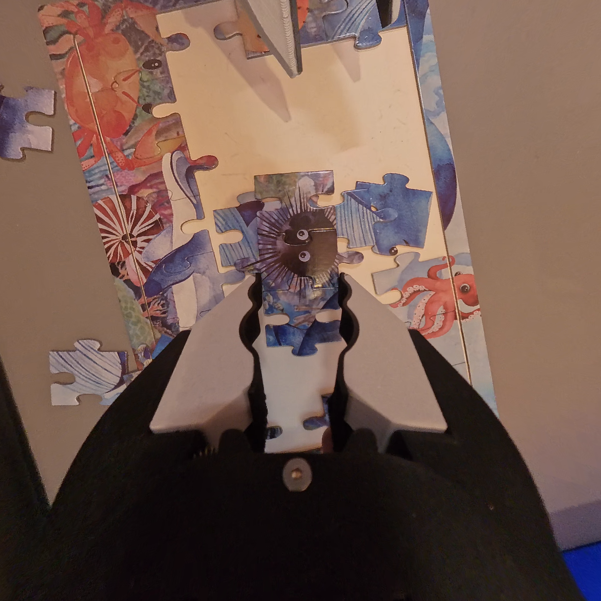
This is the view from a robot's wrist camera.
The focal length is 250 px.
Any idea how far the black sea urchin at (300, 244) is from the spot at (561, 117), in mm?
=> 174
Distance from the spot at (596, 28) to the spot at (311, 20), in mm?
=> 167
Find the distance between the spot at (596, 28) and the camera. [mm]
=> 148
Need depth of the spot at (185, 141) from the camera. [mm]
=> 149
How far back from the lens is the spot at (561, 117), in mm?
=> 151
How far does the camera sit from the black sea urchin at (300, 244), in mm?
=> 155
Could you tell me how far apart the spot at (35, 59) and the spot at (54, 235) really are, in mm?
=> 99
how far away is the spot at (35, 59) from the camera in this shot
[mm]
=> 145
